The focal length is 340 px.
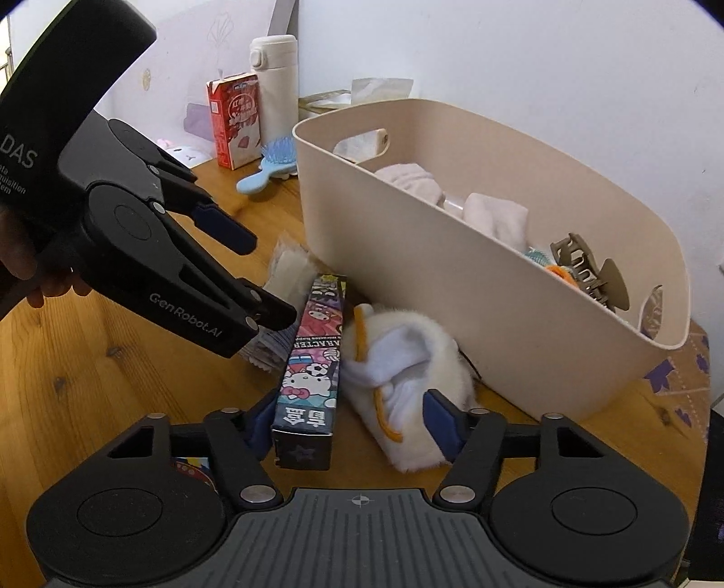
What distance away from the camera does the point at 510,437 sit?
0.269 feet

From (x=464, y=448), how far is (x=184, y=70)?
985 millimetres

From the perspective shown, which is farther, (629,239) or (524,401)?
(629,239)

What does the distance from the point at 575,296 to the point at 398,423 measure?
0.112 metres

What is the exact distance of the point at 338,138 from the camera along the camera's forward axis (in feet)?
0.839

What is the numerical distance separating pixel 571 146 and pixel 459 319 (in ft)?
1.075

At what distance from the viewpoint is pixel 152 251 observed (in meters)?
0.093

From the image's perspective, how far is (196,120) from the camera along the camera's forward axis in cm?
65.3

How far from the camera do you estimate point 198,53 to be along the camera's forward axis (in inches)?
21.42

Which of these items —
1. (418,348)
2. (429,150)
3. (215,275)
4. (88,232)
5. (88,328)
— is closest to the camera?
(88,232)

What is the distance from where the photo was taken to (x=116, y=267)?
8.2cm

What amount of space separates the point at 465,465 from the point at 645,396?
0.284 meters

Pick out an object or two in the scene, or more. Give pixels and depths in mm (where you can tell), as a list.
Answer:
- long cartoon box (312, 384)
- white fluffy slipper (407, 370): 197 mm
- white flask (278, 86): 346 mm

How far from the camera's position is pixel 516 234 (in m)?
0.246

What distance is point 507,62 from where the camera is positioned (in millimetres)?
309

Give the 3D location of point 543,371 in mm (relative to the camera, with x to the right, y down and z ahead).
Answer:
(100, 29, 171)

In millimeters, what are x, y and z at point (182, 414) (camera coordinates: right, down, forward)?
(-122, 63, 195)

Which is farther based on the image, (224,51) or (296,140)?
(224,51)
